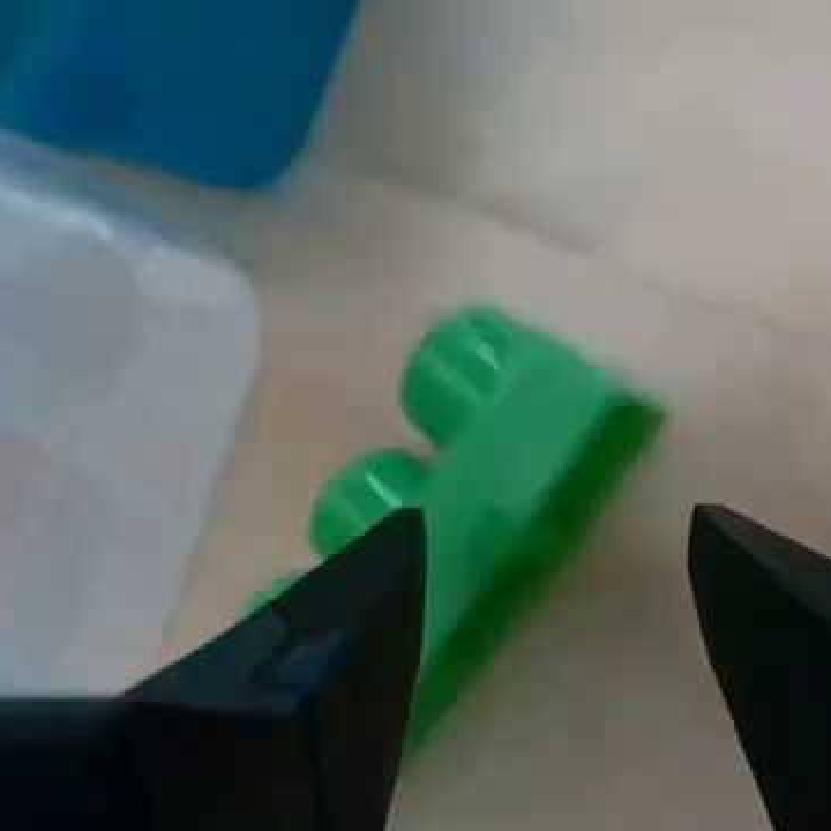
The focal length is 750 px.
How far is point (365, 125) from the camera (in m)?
0.162
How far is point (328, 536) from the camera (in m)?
0.138
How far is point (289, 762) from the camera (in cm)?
4.8
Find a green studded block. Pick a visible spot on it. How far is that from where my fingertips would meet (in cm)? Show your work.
Where the fingertips would meet: pixel (567, 543), depth: about 10.9 cm
Green studded block: pixel (495, 499), depth: about 12.1 cm
Ahead = object depth - fingertip depth = 12.1 - 10.9 = 1.2 cm
Right of the fingertips: about -1.0 cm
Down from the fingertips: about -0.5 cm
Distance = sqrt(ahead^2 + right^2 + down^2) = sqrt(1.2^2 + (-1.0)^2 + (-0.5)^2) = 1.6 cm
